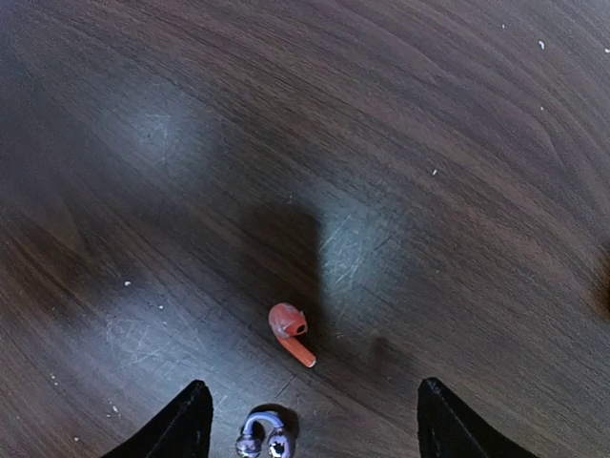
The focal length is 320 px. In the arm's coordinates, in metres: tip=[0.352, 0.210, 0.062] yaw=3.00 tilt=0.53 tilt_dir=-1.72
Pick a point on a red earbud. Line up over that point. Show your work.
Red earbud: at (288, 331)
Spot straight below the gripper: (314, 360)
Error right in the image ≈ -0.010 m
Error up in the image ≈ 0.016 m
Image right, in the arm's axes = (cos(yaw), sin(yaw)) = (cos(3.00), sin(3.00)) = (-0.990, 0.141)
Image up, in the arm's axes = (-sin(yaw), cos(yaw)) = (-0.141, -0.990)
Move = error right * image right + error up * image up = -0.010 * (-0.990, 0.141) + 0.016 * (-0.141, -0.990) = (0.008, -0.017) m
Goal = tip + move = (0.352, 0.210) + (0.008, -0.017) = (0.360, 0.193) m
Distance to move = sqrt(0.008^2 + (-0.017)^2) = 0.019 m
Lined up to begin with (within 0.02 m)? 0.019 < 0.02, so yes
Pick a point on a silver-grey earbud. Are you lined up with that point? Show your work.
Silver-grey earbud: at (279, 446)
Spot straight below the gripper: (314, 360)
Error right in the image ≈ -0.016 m
Error up in the image ≈ -0.042 m
Image right, in the arm's axes = (cos(yaw), sin(yaw)) = (cos(3.00), sin(3.00)) = (-0.990, 0.141)
Image up, in the arm's axes = (-sin(yaw), cos(yaw)) = (-0.141, -0.990)
Move = error right * image right + error up * image up = -0.016 * (-0.990, 0.141) + (-0.042) * (-0.141, -0.990) = (0.022, 0.039) m
Goal = tip + move = (0.352, 0.210) + (0.022, 0.039) = (0.374, 0.249) m
Distance to move = sqrt(0.022^2 + 0.039^2) = 0.045 m
Lined up (within 0.02 m)? 0.045 >= 0.02, so no
